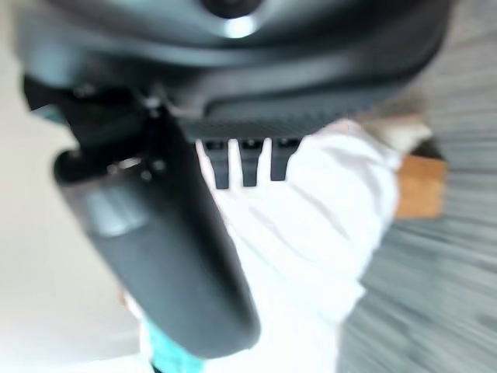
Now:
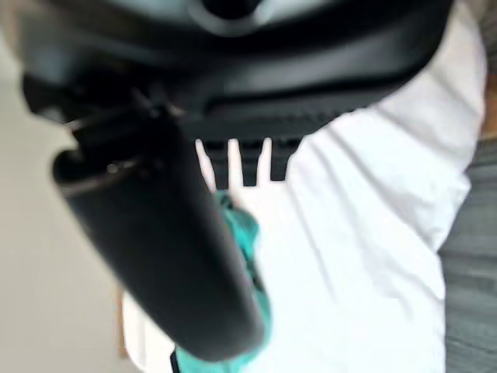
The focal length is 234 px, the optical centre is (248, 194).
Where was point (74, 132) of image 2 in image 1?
on the gripper
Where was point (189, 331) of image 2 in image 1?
on the gripper
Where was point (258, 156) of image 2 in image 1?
on the gripper
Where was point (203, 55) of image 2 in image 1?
on the gripper
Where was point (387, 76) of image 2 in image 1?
on the gripper
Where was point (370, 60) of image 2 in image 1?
on the gripper
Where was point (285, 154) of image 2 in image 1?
on the gripper
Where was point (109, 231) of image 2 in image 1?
on the gripper
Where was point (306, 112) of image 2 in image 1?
on the gripper
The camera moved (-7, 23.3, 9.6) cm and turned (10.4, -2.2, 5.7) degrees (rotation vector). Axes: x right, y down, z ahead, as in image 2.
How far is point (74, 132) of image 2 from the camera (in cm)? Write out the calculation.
Same point in image 1: it moves with the camera, so can't triangulate
Estimated depth ~ 5.2 cm
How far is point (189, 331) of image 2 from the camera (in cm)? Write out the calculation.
Same point in image 1: it moves with the camera, so can't triangulate
Estimated depth ~ 7.4 cm
